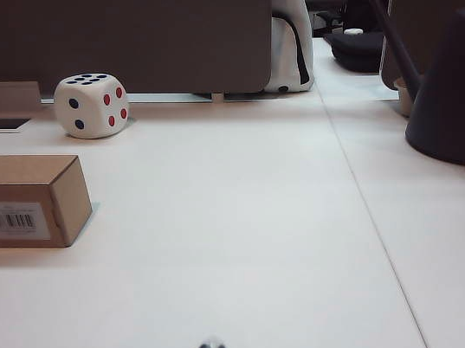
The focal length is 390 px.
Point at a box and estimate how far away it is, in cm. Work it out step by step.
Position in the image: (28, 200)
Endpoints: (29, 155), (29, 247)
Size in pixels = 247 - 155 = 92 px
True size: about 8.9 cm
Depth = focal length * true size / size in pixels = 390 * 8.9 / 92 = 37.7 cm
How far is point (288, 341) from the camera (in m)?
0.273
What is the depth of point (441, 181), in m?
0.469
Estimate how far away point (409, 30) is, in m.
0.663
